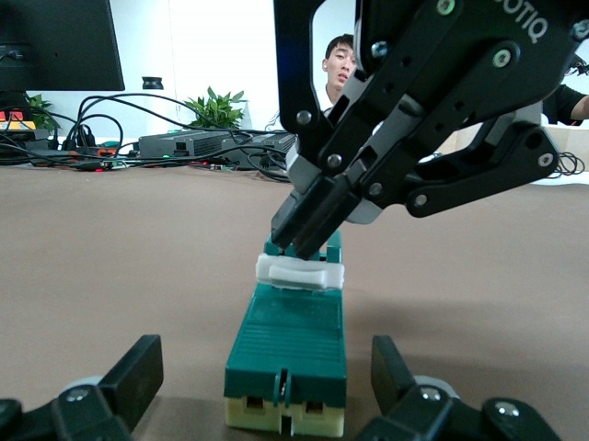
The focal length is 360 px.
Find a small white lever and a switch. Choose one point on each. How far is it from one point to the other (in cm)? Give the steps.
Small white lever: at (299, 273), depth ≈ 16.5 cm
Switch: at (291, 336), depth ≈ 14.3 cm
Gap in the image plane ≈ 2.3 cm
Depth gap = 16.5 − 14.3 = 2.2 cm
Straight-line distance = √(gap in the image plane² + depth gap²) = √(2.3² + 2.2²) = 3.2 cm
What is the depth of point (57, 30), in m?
0.750
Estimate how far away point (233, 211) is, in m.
0.411
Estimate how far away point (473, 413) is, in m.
0.103
